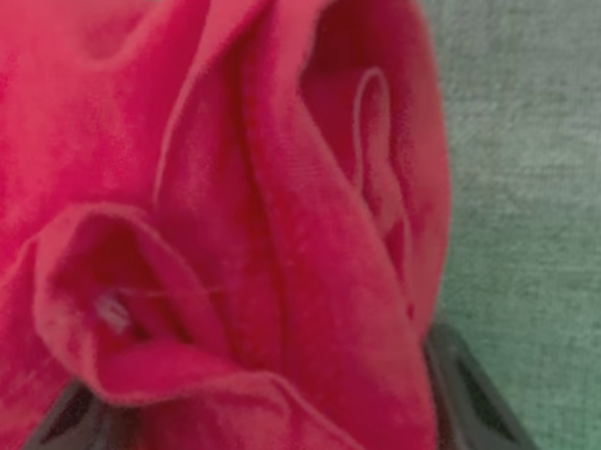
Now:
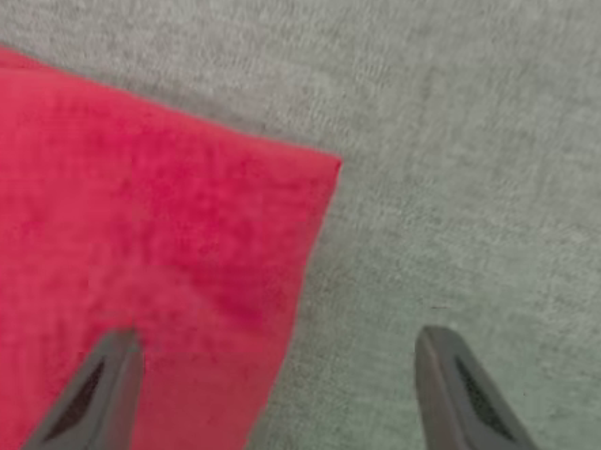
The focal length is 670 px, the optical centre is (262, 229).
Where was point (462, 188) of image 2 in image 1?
[596, 26]
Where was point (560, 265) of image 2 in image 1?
out of view
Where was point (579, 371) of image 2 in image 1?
out of view
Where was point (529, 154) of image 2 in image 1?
out of view
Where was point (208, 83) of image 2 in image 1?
out of view
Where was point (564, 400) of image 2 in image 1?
out of view
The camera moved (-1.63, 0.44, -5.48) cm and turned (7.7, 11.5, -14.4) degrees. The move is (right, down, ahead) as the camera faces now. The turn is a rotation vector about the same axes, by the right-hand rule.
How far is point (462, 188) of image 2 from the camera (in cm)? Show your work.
Match in image 1: (596, 26)
Lens distortion: small
Without the rotation = (596, 26) rotated by (-7.7, -11.5, 14.4) degrees = (462, 196)
Disparity in y = 196 - 188 = 8 px, too small to triangulate
Depth ~ 15.0 cm
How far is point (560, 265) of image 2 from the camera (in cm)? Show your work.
Match in image 1: out of view, so can't triangulate
Depth ~ 14.6 cm
